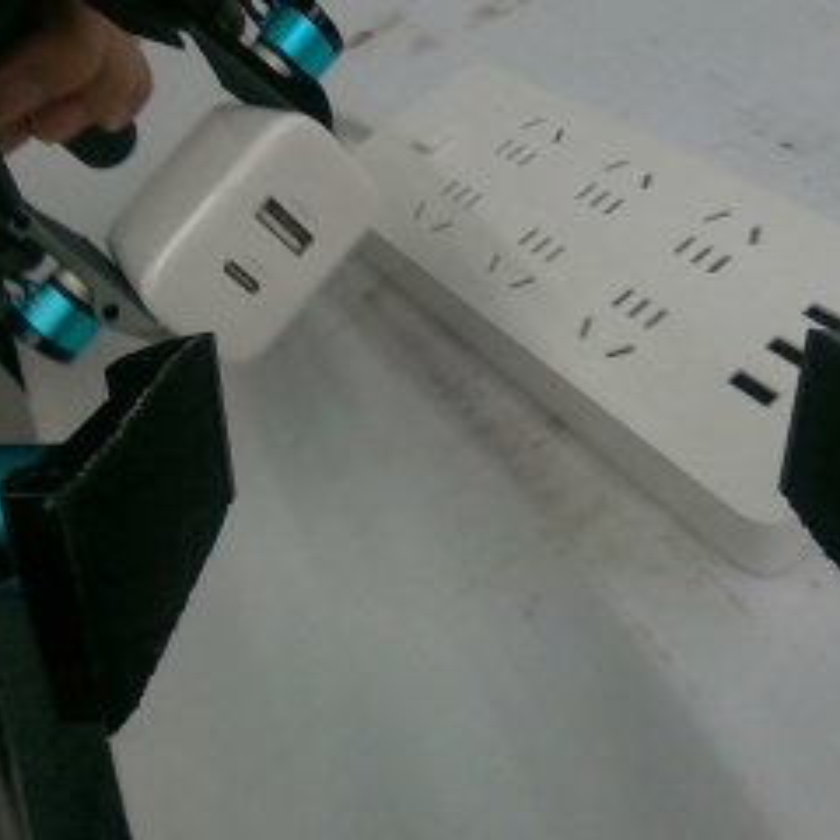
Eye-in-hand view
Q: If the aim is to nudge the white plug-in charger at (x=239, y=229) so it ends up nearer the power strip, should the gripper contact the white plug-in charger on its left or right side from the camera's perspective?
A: left
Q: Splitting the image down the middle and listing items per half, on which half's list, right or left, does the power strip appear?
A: right
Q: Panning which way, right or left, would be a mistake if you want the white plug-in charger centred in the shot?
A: right
